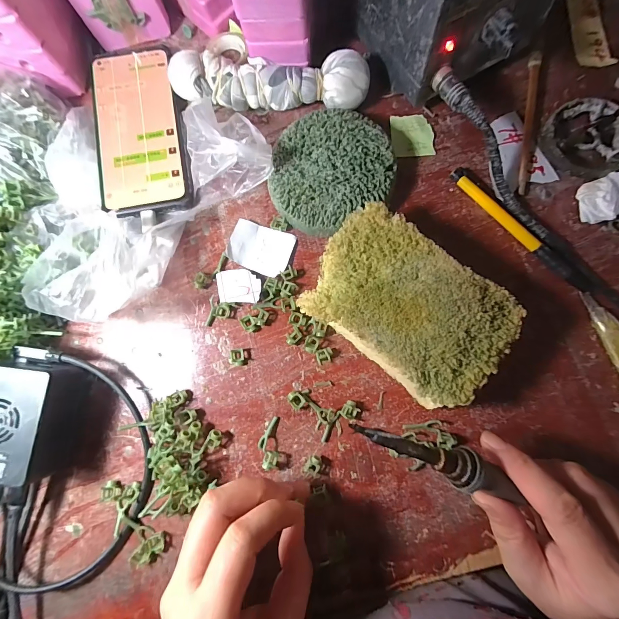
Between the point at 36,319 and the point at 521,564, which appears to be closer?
the point at 521,564

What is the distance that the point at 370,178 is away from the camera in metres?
0.253

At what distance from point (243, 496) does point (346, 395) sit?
0.331 feet

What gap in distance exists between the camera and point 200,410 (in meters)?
0.255

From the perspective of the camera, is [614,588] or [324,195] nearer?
[614,588]

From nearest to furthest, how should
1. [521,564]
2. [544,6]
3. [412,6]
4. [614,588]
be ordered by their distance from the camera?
[614,588] → [521,564] → [412,6] → [544,6]

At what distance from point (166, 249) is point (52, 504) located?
0.221 metres

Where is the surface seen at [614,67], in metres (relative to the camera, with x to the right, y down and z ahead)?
(0.259, -0.206, 0.273)

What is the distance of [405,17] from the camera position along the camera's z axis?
229mm

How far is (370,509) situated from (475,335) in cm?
14.9

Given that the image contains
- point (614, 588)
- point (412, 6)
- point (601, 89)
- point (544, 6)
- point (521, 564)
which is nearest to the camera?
point (614, 588)

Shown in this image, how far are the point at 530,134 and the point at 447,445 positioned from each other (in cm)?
26.1

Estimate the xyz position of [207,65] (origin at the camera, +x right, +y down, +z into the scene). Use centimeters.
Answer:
(-8.4, -20.0, 26.3)

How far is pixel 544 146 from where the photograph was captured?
0.870ft

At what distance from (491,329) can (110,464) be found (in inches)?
11.85

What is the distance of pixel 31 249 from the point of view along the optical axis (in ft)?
0.789

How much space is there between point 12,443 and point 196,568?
0.151 meters

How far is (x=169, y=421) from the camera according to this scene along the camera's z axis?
240 mm

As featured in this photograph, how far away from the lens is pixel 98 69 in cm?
29.5

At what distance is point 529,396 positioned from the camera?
0.241 metres

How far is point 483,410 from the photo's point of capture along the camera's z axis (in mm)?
243

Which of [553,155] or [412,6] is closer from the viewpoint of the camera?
[412,6]

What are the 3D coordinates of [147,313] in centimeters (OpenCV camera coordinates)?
(-13.7, 0.3, 27.3)
